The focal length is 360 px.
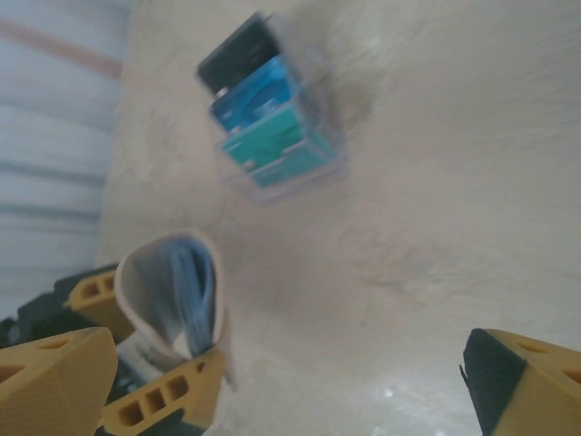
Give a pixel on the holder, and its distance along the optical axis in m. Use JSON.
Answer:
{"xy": [172, 295], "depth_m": 0.216}

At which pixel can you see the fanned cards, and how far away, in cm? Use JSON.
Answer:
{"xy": [268, 127], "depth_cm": 27.8}

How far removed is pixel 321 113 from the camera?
0.899 ft

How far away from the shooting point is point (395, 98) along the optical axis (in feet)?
0.844

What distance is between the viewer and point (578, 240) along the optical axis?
17.7 centimetres

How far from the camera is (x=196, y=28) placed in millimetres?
476

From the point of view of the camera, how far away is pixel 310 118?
0.263 m

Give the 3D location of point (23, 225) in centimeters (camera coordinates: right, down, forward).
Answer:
(-47.7, 1.8, 63.7)

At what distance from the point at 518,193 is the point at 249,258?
23.5 centimetres

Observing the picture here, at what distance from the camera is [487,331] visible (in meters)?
0.086

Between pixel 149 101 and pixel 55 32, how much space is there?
0.855 ft

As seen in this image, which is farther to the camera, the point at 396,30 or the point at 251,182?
the point at 251,182

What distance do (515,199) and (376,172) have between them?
0.092m

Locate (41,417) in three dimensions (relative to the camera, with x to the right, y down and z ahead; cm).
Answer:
(-4.7, 3.9, 6.8)

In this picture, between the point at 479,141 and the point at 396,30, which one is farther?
the point at 396,30

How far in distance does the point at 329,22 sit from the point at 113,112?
568mm

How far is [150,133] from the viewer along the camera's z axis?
54.6cm

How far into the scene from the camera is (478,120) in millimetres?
215

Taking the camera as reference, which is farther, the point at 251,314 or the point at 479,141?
the point at 251,314
